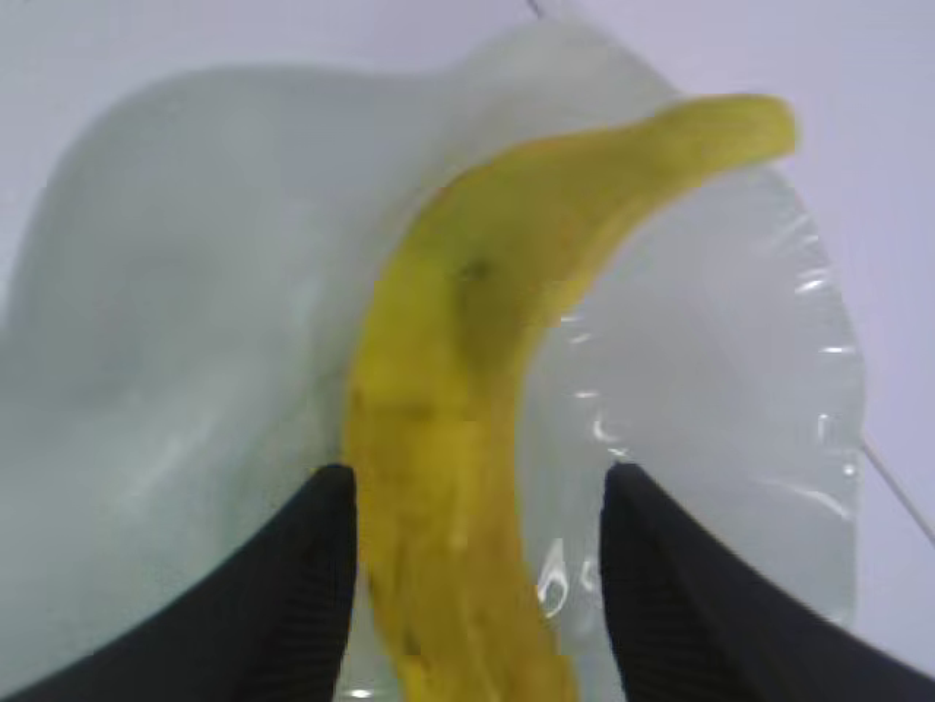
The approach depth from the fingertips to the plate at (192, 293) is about 53 mm.
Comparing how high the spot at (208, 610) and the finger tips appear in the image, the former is lower.
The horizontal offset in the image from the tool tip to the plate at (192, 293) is 65 mm to the left.
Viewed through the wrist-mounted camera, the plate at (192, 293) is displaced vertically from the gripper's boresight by 22 mm up.
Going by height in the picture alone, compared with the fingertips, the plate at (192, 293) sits higher.
